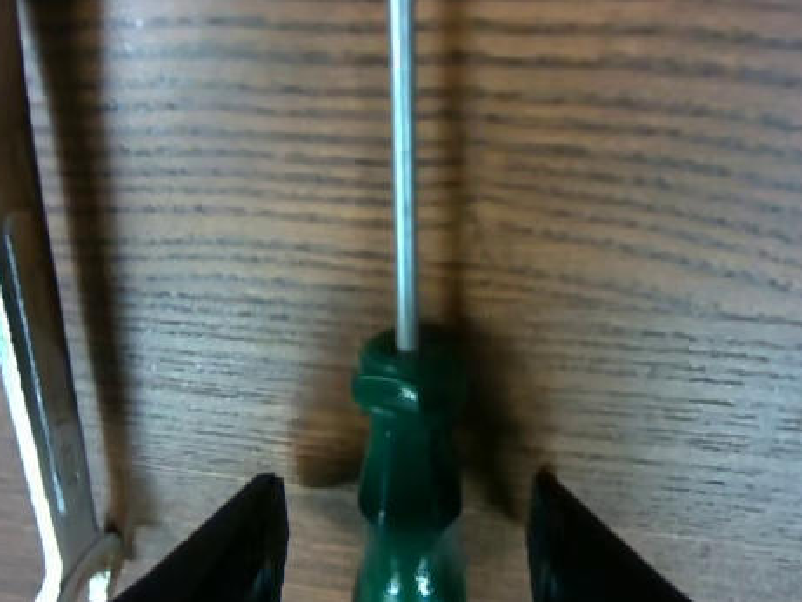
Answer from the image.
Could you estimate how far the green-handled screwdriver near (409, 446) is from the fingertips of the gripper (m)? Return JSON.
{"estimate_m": 0.021}
